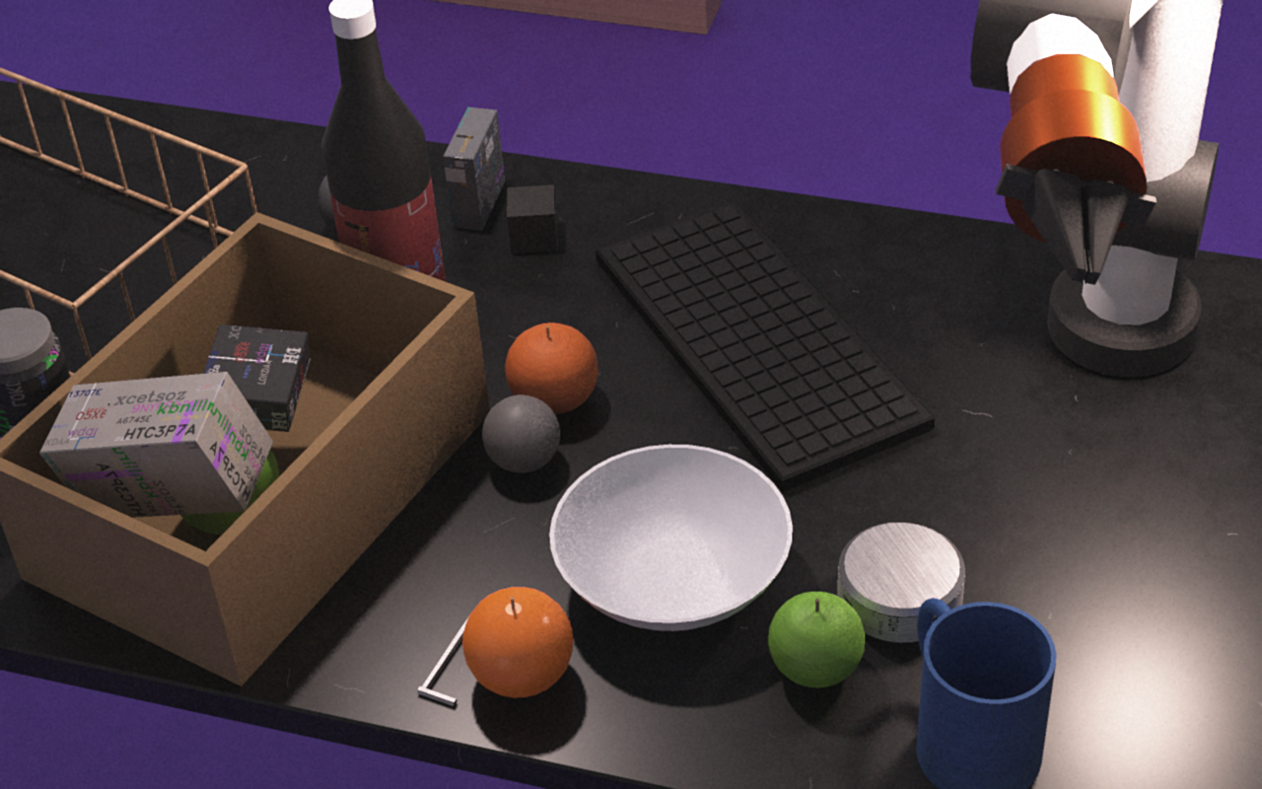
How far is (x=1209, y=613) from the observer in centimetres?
140.9

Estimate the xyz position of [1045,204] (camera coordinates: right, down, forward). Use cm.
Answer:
(24.5, -11.2, 123.7)

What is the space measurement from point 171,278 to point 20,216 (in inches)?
6.73

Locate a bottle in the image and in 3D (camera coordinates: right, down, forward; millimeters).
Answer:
(378, 155), at (-181, -172, 1502)

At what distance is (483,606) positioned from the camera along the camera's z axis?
1.36m

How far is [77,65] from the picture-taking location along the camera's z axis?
354.1cm

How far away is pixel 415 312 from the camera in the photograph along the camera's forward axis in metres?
1.54

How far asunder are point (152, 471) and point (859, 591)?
1.561ft

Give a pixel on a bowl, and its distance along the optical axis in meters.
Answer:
(670, 536), 1.479 meters

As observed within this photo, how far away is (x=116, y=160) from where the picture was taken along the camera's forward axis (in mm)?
1780

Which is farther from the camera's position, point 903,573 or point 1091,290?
point 1091,290

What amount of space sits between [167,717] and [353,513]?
115.8 cm

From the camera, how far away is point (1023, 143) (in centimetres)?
125.5

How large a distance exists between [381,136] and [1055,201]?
510 mm

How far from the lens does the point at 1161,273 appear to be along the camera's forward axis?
60.68 inches

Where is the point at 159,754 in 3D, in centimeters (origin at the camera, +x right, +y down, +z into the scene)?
(-55.8, 42.6, 247.4)

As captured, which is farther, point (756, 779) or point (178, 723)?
point (178, 723)

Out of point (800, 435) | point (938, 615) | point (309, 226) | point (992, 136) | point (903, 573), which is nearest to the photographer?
point (938, 615)

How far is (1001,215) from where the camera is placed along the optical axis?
3128 millimetres
